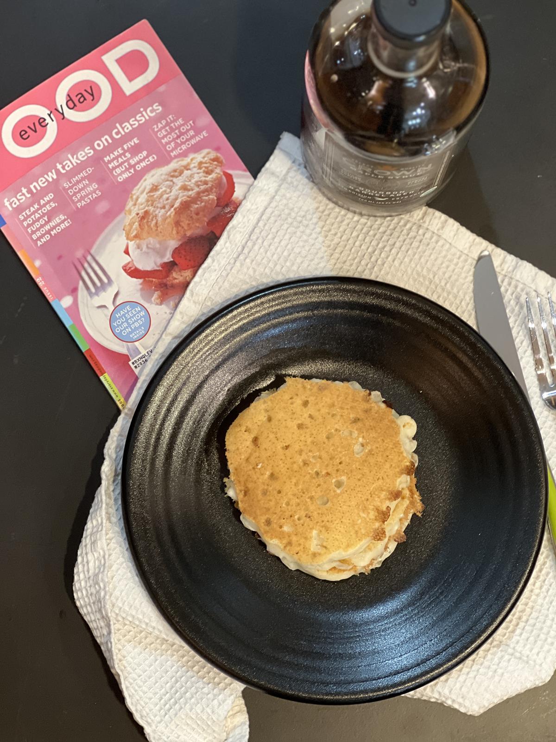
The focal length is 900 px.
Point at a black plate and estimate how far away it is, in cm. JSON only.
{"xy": [437, 545], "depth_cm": 53.7}
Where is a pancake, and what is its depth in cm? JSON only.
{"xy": [325, 476], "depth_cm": 52.5}
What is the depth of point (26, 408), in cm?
56.9
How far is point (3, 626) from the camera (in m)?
0.56
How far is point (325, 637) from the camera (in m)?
0.53
